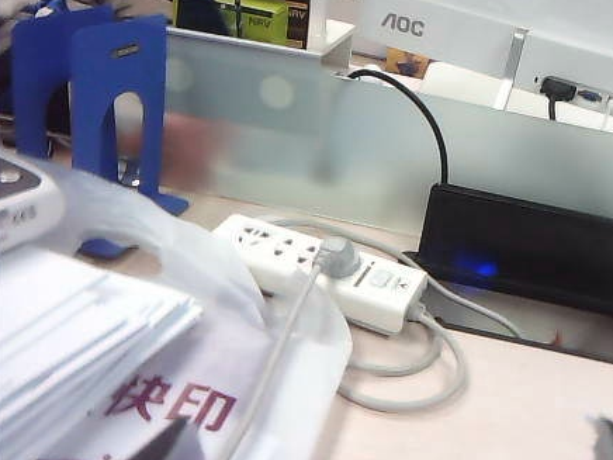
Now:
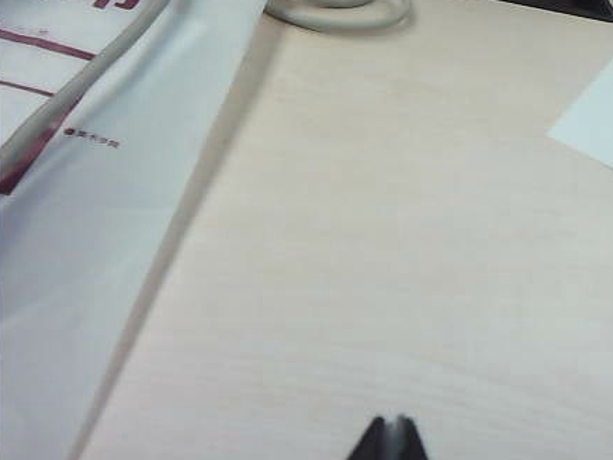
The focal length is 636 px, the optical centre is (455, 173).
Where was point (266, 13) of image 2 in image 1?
[335, 389]
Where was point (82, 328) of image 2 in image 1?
out of view
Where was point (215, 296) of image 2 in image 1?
out of view
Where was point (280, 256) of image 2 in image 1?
out of view
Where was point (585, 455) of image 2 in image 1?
out of view
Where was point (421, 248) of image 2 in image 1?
out of view
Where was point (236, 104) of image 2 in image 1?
out of view
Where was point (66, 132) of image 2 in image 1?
out of view
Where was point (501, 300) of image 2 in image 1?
out of view
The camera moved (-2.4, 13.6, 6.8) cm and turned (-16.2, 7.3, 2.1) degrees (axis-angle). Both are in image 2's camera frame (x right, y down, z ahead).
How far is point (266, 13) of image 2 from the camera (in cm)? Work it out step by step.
Same point in image 1: (335, 389)
Lens distortion: small
Without the rotation = (335, 389) rotated by (16.2, -7.3, -2.1) degrees = (262, 210)
Parallax in y = 210 - 13 = 197 px
Pixels from centre = 210 - 173 = 37 px
Depth = (focal length * move down - pixels from centre * move ahead) / parallax = (636 * 13.6 - 37 * 6.8) / 197 = (8649.6 - 251.6) / 197 = 8398 / 197 = 42.6 cm
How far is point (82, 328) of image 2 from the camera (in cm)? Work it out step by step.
Same point in image 1: out of view, so can't triangulate
Depth by eye: about 21.7 cm
